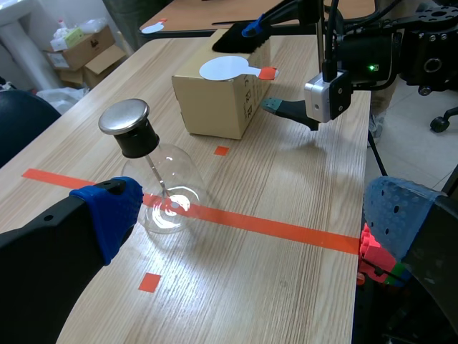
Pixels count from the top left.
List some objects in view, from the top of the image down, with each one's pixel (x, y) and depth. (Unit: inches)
white paper circle: [158, 26], 33.9 in
white plastic bag: [94, 26], 79.2 in
white plastic bag: [61, 32], 73.4 in
black brush: [233, 41], 17.4 in
white sink: [26, 54], 74.9 in
brown cardboard box: [72, 59], 74.3 in
white paper circle: [222, 68], 15.6 in
brown cardboard box: [96, 69], 78.9 in
white plastic bag: [63, 99], 73.1 in
brown cardboard box: [224, 109], 16.1 in
black chair: [23, 115], 22.3 in
clear glass bottle: [174, 190], 12.4 in
red toy block: [371, 250], 10.8 in

